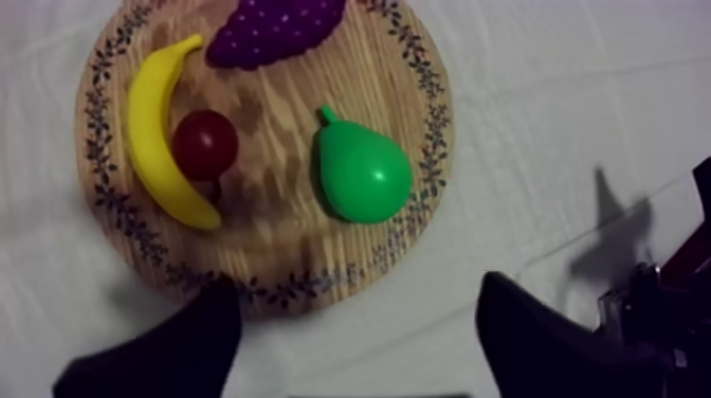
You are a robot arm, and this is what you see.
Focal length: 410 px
Euclidean the pear at pixel (363, 172)–the wooden board at pixel (277, 249):
10.0 centimeters
breadth of the pear:
7.7 centimeters
3D distance between the small red fruit at pixel (204, 145) and the banana at pixel (152, 159):
4.2 centimeters
